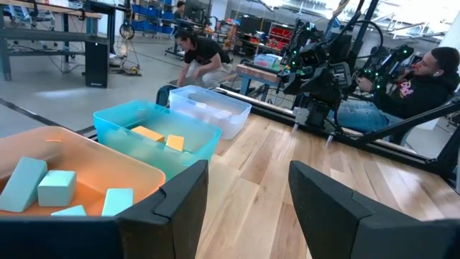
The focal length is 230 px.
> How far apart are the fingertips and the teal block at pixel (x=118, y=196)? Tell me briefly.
21.7 cm, roughly.
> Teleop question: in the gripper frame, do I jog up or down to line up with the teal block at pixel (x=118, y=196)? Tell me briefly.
Move the gripper down.
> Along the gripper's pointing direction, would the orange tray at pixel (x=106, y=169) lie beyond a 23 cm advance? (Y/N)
N
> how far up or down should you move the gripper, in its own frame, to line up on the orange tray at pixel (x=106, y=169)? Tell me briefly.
Move the gripper 9.3 cm down.
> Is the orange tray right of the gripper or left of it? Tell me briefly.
Going by the photo, left.
